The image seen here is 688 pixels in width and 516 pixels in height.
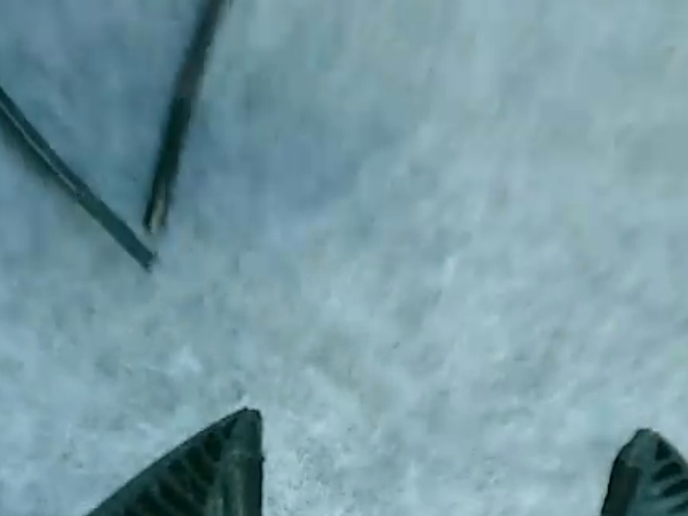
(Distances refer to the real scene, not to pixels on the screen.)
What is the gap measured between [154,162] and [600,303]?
12.5 cm

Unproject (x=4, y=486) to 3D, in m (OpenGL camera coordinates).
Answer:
(-0.083, -0.056, -0.172)

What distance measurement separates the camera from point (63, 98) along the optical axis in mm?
180

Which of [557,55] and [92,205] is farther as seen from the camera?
[557,55]

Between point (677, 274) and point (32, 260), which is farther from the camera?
point (677, 274)

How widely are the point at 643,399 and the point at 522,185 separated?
0.227 feet

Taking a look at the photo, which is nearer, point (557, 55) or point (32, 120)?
point (32, 120)

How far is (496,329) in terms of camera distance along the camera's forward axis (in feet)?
0.64

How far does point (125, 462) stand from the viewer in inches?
6.97

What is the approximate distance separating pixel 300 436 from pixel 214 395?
2.5 cm

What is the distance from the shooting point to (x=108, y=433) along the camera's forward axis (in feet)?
0.58

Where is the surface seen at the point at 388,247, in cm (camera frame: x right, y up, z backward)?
(1.2, 0.3, -19.1)

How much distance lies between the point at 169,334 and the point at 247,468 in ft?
0.25

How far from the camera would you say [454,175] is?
195 mm

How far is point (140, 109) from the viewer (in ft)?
0.60

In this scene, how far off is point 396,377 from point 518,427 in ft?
0.12

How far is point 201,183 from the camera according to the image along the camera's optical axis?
18.4 centimetres

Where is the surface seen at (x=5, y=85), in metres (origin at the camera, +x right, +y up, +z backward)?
(-0.083, 0.042, -0.178)

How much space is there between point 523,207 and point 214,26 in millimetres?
94

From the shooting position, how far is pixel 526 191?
0.650 ft

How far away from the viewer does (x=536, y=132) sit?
0.655 ft
